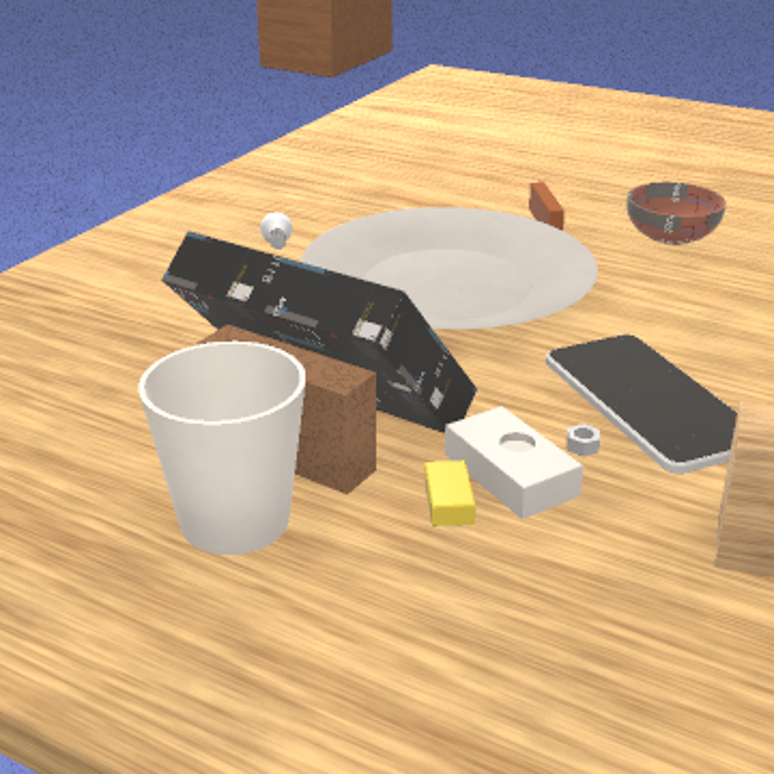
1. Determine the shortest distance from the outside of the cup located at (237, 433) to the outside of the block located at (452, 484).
roughly 7.7 cm
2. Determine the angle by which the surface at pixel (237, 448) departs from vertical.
roughly 8°
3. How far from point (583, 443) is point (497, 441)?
roughly 5.8 cm
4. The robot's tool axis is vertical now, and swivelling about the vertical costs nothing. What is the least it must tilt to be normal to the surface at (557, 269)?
roughly 22°
